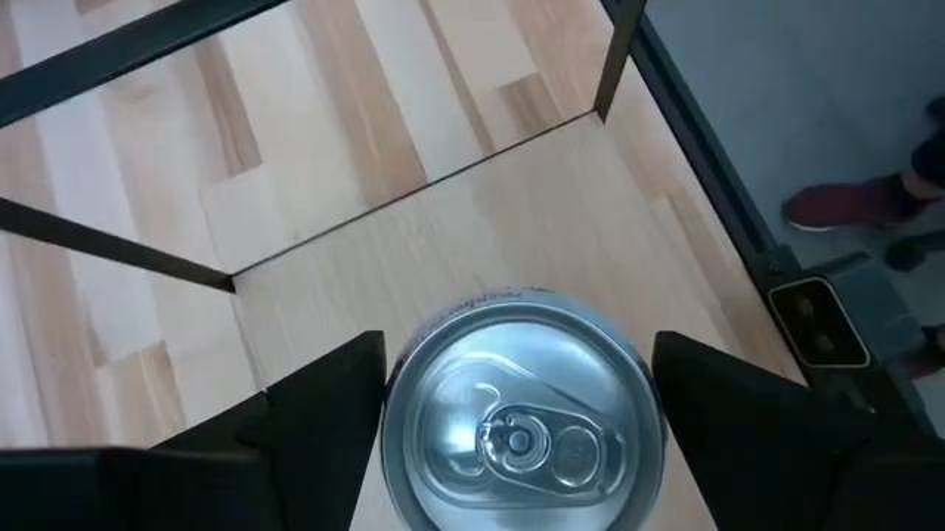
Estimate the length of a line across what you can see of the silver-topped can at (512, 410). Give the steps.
Real span ≈ 5.6 cm
Edges: (384, 410), (660, 410)
Span in pixels = 660 - 384 = 276 px
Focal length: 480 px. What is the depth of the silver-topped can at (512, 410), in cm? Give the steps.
Distance from the camera = focal length × real span / span in pixels = 480 × 5.6 / 276 = 9.7 cm
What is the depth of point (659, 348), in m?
0.104
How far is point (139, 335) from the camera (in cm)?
28.9
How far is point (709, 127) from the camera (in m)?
0.279
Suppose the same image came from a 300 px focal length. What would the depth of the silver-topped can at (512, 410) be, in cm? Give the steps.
Distance from the camera = focal length × real span / span in pixels = 300 × 5.6 / 276 = 6.1 cm
